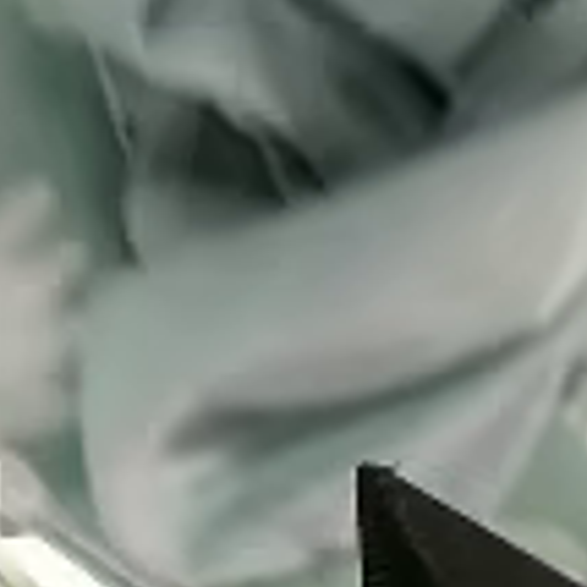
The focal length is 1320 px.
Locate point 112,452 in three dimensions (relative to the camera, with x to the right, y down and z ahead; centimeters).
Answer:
(-4.3, 3.8, 31.3)

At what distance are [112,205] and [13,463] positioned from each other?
6.4cm

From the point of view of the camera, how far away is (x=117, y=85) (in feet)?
0.965

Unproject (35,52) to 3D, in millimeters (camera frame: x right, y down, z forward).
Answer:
(-55, -52, 278)

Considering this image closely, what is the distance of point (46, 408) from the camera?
0.994ft

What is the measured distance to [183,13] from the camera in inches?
11.58

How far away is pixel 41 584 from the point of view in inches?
12.46

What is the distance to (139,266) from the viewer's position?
1.016ft

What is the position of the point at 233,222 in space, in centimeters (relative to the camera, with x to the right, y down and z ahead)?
(-1.5, -1.8, 32.4)

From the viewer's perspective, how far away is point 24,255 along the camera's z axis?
288mm

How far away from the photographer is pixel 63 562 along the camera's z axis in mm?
319

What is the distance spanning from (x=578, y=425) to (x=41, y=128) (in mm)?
254

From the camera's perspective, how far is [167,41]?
0.292 m

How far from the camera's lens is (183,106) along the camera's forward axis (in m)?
0.306
